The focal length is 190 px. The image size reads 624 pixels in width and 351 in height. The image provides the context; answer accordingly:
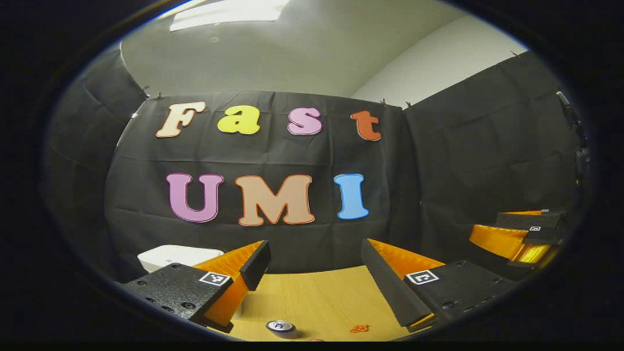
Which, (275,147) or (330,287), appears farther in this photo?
(275,147)

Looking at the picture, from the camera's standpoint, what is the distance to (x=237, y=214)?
2.481ft

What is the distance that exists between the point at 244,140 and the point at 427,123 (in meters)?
1.04

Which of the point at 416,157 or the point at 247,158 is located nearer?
the point at 247,158

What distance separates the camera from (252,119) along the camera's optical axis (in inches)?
34.77

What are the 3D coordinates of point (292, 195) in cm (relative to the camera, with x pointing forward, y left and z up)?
(81.9, 8.8, -10.3)

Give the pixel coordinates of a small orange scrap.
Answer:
[359, 328]

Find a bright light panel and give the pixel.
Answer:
[231,10]

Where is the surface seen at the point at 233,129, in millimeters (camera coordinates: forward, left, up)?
(844, 406, 266)

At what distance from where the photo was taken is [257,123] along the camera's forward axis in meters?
0.89

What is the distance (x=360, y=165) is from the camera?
36.07 inches

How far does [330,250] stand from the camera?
31.85 inches

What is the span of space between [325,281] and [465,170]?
87.3 centimetres

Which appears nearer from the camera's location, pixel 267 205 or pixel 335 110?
pixel 267 205

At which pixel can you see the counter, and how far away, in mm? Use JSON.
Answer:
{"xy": [323, 298], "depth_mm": 566}

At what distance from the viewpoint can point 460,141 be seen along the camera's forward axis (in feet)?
2.10

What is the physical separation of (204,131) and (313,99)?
663 millimetres

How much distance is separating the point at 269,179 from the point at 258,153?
15.3 cm

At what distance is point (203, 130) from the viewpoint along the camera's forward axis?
0.81 metres

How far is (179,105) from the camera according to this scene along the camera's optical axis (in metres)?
0.81
